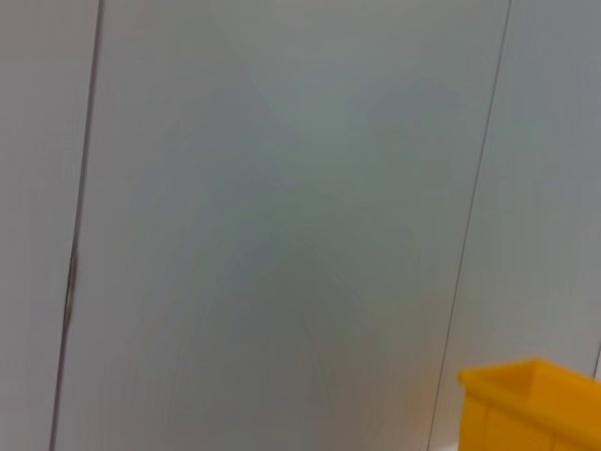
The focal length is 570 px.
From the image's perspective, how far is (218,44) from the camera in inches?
15.59

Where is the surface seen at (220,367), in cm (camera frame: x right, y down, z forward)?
(-5.7, 10.8, 44.3)

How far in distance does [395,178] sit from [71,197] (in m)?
0.289

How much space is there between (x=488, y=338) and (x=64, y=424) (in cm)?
47.9

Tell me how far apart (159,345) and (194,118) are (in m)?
0.161

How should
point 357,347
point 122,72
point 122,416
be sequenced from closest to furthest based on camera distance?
point 122,72 → point 122,416 → point 357,347

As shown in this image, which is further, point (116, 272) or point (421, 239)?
point (421, 239)

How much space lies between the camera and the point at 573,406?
57.9 cm

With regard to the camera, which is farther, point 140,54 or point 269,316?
point 269,316

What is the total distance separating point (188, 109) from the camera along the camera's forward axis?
39.0 centimetres

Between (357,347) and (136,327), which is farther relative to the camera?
(357,347)

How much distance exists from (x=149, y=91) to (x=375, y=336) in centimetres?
31.1

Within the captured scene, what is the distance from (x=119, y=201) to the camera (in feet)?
1.222

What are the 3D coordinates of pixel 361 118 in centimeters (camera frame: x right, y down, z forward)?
(5.7, -9.3, 48.8)

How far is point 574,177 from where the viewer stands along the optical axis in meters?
0.735

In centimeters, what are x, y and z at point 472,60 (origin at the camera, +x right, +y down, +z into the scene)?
(17.6, -16.5, 56.8)

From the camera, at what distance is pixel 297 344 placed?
487 mm

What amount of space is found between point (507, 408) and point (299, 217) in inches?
9.68

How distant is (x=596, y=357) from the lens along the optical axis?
2.876 feet

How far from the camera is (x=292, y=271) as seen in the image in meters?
0.470

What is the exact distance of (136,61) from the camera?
0.364 meters

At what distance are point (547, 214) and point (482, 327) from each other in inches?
6.63

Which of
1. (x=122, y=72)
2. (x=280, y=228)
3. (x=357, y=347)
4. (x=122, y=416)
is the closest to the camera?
(x=122, y=72)
